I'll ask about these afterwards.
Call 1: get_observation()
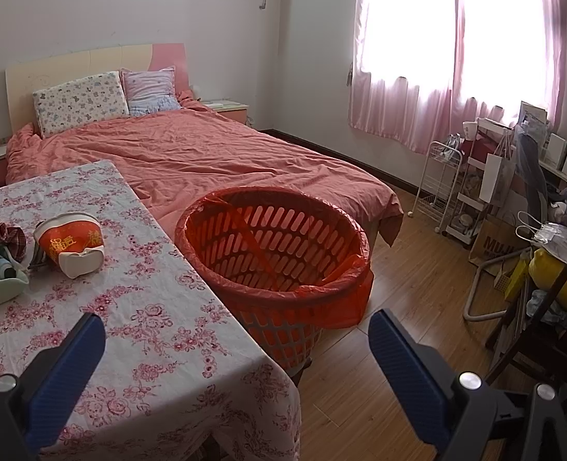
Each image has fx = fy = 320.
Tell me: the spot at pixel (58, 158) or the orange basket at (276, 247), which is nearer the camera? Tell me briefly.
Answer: Should be the orange basket at (276, 247).
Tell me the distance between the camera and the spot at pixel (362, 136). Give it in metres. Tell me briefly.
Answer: It's roughly 2.74 m from the lens.
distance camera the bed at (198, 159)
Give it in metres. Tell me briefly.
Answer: Roughly 1.40 m from the viewpoint.
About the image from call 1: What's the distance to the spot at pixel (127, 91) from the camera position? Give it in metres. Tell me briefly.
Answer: I'd estimate 2.00 m.
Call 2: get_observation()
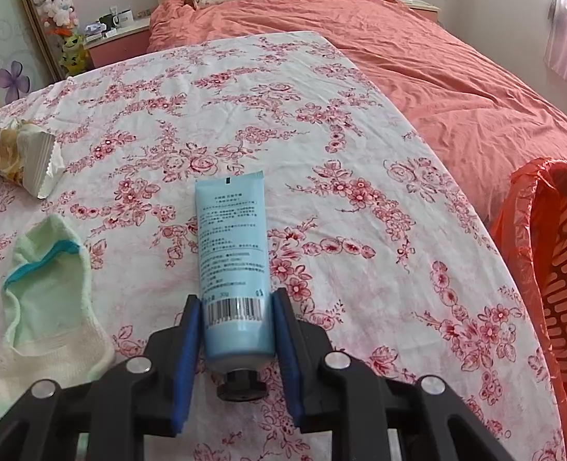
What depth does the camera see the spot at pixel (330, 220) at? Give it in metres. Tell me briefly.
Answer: Depth: 0.16 m.
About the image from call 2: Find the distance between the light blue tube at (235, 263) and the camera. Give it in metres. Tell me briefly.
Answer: Looks like 0.12 m.
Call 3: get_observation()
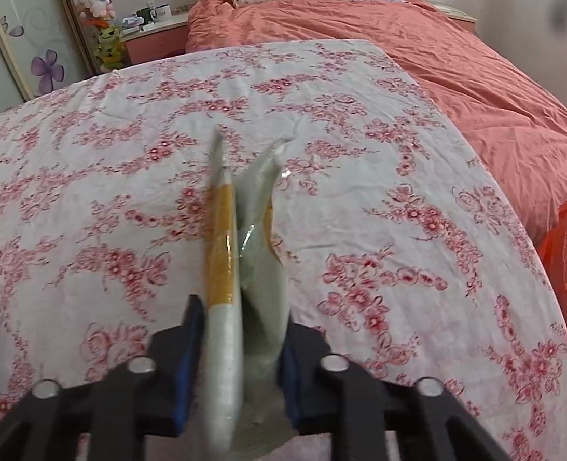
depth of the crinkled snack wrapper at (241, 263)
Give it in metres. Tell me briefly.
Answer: Approximately 0.11 m.
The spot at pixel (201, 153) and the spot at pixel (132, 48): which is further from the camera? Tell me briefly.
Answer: I think the spot at pixel (132, 48).
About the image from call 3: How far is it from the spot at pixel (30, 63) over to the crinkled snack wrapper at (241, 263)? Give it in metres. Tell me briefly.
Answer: I get 1.87 m.
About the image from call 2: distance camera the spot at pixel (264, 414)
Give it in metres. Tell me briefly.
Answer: It's about 0.10 m away.
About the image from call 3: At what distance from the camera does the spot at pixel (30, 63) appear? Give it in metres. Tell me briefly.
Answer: I'd say 1.11 m.
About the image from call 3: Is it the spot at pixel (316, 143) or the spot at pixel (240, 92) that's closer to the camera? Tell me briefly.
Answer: That would be the spot at pixel (316, 143).
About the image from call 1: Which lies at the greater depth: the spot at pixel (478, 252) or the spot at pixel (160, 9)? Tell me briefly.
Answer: Probably the spot at pixel (160, 9).
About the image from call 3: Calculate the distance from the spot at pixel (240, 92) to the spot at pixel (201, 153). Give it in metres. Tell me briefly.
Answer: approx 0.09 m
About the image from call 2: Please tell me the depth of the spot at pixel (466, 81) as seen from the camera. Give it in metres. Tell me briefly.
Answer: 0.84 m from the camera.
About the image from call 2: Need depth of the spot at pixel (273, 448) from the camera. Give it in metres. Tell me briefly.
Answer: About 0.09 m.
